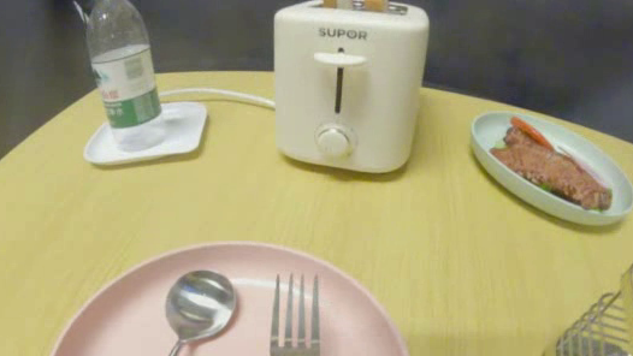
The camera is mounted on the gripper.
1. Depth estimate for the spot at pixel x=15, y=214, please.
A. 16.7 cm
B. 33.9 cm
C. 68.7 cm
B
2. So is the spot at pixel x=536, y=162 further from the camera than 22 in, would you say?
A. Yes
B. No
B
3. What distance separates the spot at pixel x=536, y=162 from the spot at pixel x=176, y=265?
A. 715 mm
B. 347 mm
B
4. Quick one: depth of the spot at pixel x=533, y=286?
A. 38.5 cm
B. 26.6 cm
B
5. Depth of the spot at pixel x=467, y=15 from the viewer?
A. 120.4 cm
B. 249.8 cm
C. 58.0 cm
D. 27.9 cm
C
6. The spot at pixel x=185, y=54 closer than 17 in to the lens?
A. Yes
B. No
B
